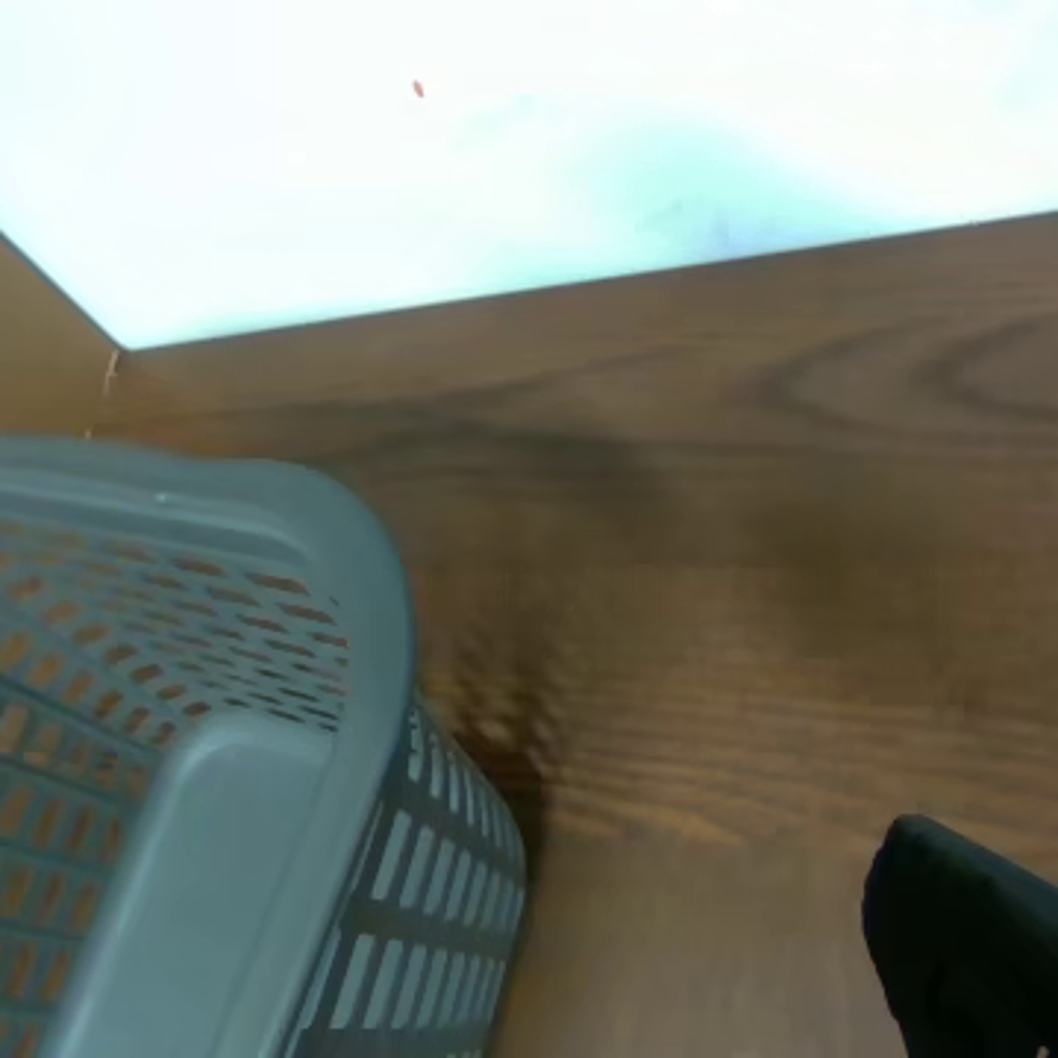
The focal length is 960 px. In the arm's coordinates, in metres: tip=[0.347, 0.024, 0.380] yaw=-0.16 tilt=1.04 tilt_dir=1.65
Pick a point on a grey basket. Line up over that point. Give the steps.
Grey basket: at (57, 642)
Where the gripper would land: (751, 1042)
Offset right in the image ≈ -0.285 m
Offset up in the image ≈ 0.173 m
Image right, in the arm's axes = (cos(yaw), sin(yaw)) = (cos(-0.16), sin(-0.16)) = (0.987, -0.159)
Image up, in the arm's axes = (-sin(yaw), cos(yaw)) = (0.159, 0.987)
Move = offset right × image right + offset up × image up = -0.285 × (0.987, -0.159) + 0.173 × (0.159, 0.987) = (-0.254, 0.216) m
Target = tip + move = (0.347, 0.024) + (-0.254, 0.216) = (0.093, 0.240) m
Length of the move = √((-0.254)² + 0.216²) = 0.333 m
Lined up already (within 0.02 m)? 0.333 ≥ 0.02, so no
